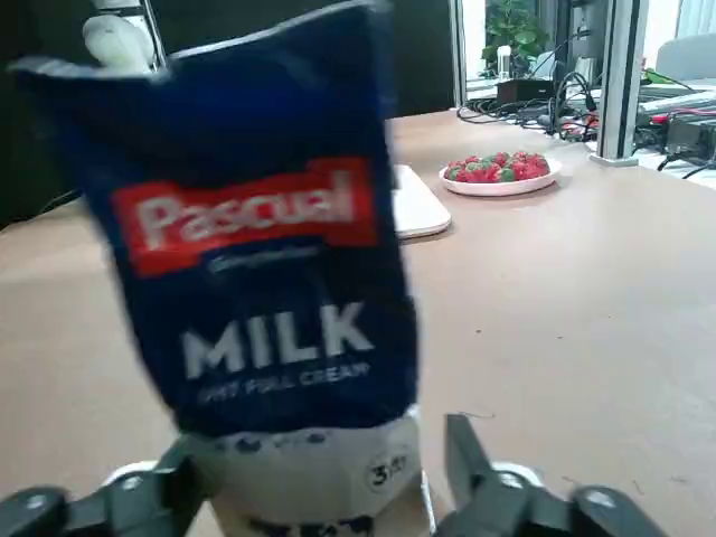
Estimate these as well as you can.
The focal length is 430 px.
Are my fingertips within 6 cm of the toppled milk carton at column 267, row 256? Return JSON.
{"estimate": false}
